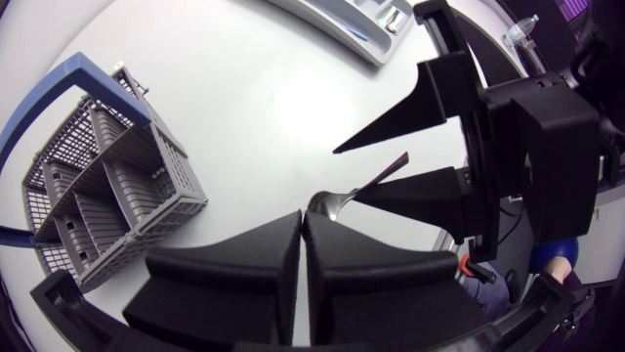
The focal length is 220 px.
[INFO] depth to the surface at (118, 130): 17.1 cm
[INFO] distance camera to the surface at (342, 156): 30.0 cm
[INFO] the surface at (375, 147) distance to camera: 31.4 cm
[INFO] depth at the surface at (400, 197): 12.0 cm
[INFO] shallower of the surface at (119, 88) and the surface at (294, 23): The surface at (119, 88)
